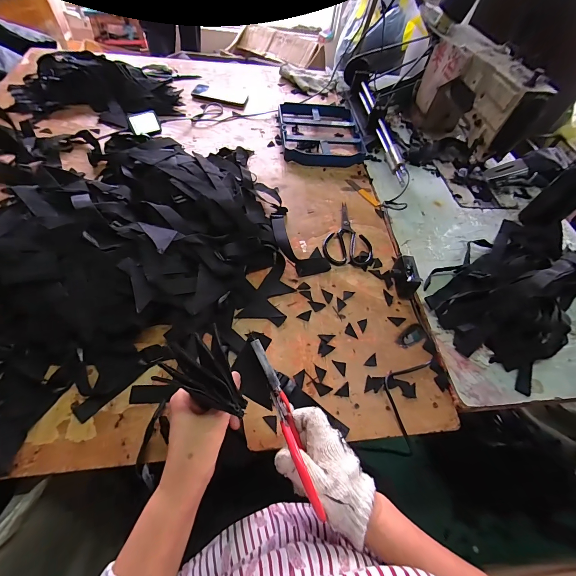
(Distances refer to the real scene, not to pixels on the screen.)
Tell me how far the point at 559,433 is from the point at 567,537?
32.2 centimetres

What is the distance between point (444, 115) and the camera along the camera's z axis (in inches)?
35.08

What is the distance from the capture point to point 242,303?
1.760ft

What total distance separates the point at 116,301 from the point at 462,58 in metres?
0.947

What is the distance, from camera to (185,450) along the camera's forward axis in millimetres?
283

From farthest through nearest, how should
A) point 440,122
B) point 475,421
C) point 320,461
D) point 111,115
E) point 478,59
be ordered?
point 475,421 > point 440,122 > point 111,115 > point 478,59 > point 320,461

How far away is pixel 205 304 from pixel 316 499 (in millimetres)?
317

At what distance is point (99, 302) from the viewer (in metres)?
0.440

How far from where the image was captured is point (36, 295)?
0.422 m

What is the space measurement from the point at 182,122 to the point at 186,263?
53.7 cm

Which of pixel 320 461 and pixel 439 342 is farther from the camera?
pixel 439 342

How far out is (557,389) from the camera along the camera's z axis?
0.519 m

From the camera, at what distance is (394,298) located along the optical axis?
596 mm

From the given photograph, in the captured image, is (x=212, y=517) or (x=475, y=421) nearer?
(x=212, y=517)

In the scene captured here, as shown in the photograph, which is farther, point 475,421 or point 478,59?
point 475,421

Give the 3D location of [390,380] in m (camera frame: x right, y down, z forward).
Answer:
(0.172, 0.156, 0.503)

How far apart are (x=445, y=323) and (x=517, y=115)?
48.7 cm

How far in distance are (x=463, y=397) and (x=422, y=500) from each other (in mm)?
700

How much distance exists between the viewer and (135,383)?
449 mm

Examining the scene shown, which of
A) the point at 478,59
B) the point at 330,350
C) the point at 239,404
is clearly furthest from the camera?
the point at 478,59

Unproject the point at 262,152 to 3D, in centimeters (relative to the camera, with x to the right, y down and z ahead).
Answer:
(-6.9, -36.0, 79.2)

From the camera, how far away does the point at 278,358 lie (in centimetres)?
50.2

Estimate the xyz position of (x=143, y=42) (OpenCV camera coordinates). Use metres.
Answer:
(-0.923, -1.564, 1.904)
